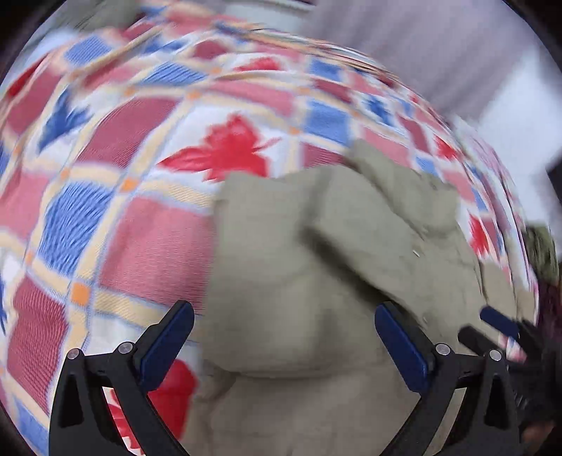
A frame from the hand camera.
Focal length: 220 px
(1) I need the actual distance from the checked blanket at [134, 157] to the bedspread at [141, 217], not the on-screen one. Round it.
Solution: ~9 cm
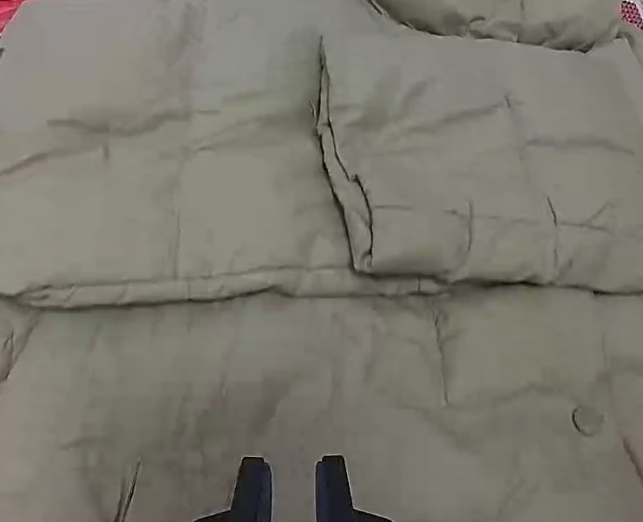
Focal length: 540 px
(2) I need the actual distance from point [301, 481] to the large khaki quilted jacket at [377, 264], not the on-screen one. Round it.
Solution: ~9 cm
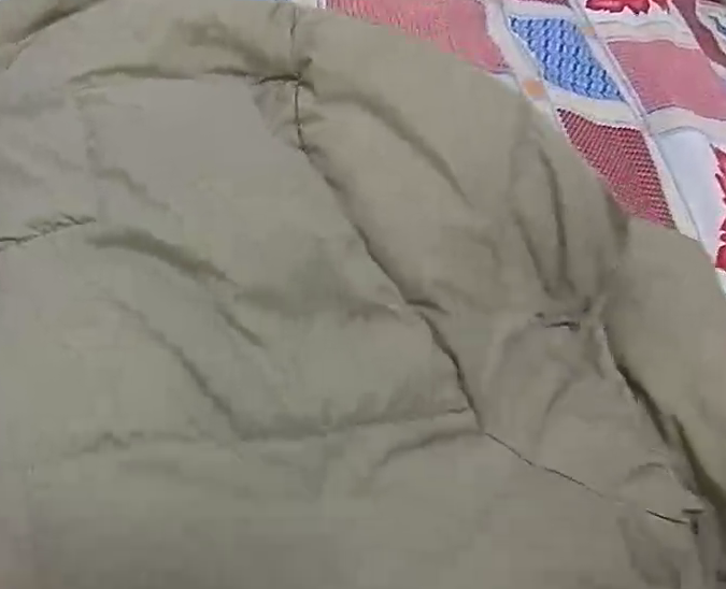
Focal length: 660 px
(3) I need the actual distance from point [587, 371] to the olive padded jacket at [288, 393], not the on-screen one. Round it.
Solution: ~12 cm
